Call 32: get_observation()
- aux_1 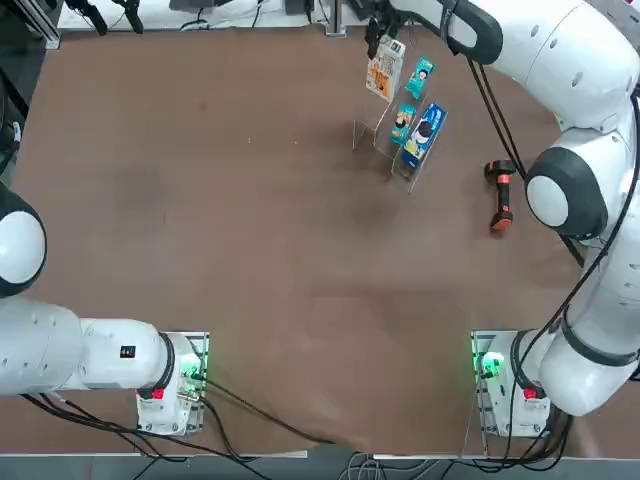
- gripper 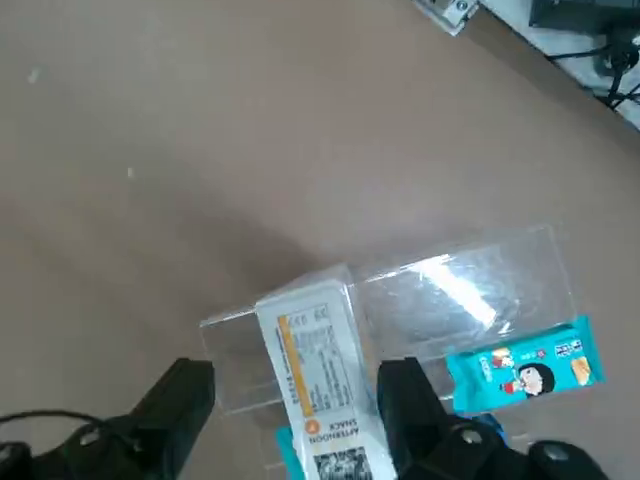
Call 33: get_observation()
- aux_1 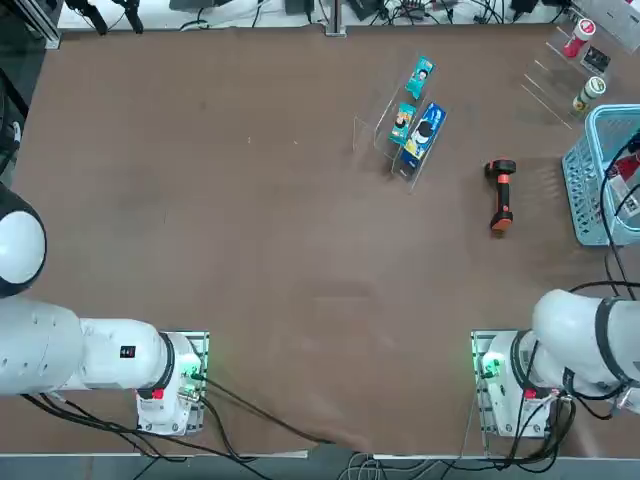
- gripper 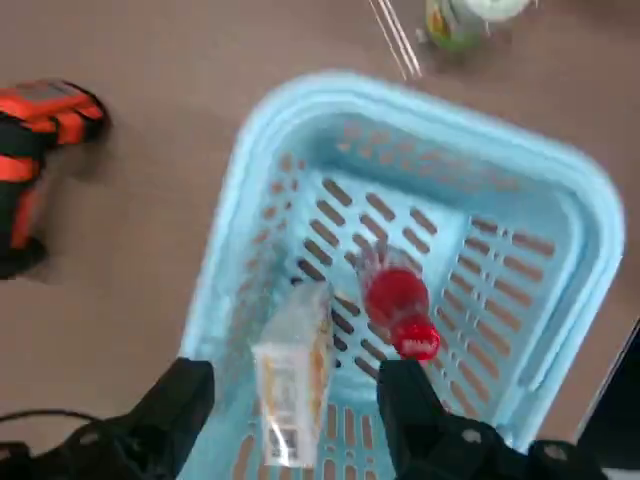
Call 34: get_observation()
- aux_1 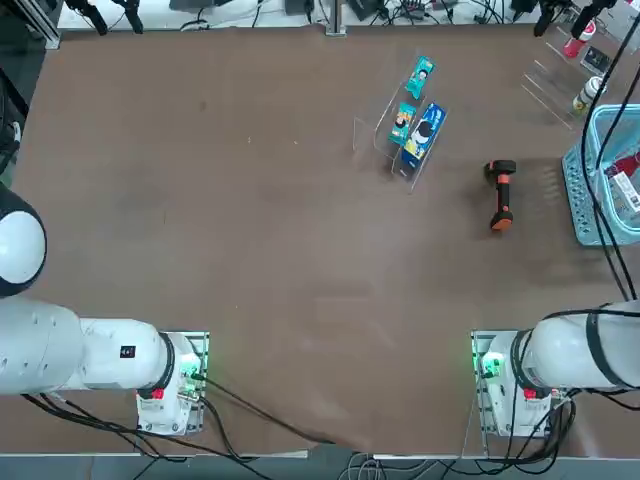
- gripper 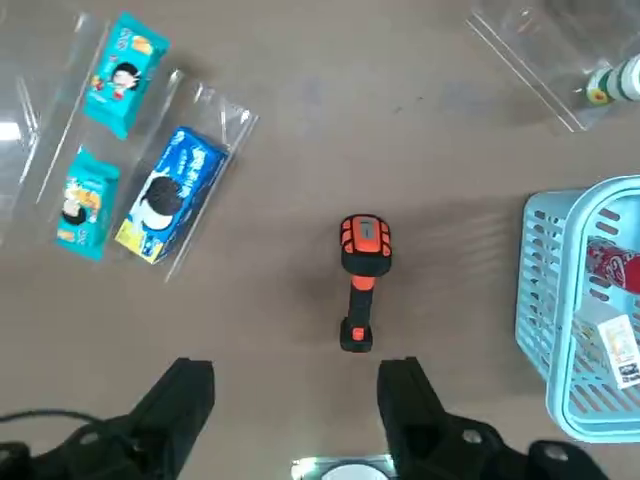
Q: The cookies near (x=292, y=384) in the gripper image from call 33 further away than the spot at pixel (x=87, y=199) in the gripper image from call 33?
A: nope
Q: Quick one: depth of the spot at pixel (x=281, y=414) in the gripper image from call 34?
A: 676 mm
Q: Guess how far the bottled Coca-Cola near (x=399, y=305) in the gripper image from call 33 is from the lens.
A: 255 mm
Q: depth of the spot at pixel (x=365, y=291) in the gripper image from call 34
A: 539 mm
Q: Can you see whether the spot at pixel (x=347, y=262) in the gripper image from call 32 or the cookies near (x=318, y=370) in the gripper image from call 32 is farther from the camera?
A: the spot at pixel (x=347, y=262) in the gripper image from call 32
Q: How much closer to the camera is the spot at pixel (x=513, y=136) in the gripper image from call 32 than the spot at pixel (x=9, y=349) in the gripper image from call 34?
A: 210 mm
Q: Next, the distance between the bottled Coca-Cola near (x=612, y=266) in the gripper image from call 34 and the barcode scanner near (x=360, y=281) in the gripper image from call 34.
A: 332 mm
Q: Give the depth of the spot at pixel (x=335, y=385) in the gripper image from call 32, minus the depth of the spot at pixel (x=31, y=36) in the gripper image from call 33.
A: -225 mm
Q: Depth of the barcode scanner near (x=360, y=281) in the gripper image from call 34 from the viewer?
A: 533 mm
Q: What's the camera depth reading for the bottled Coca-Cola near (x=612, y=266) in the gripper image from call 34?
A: 505 mm
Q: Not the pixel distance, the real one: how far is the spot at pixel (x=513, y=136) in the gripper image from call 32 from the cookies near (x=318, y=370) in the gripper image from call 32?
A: 404 mm
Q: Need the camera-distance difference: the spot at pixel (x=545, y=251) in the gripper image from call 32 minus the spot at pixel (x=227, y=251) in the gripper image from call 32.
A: -167 mm
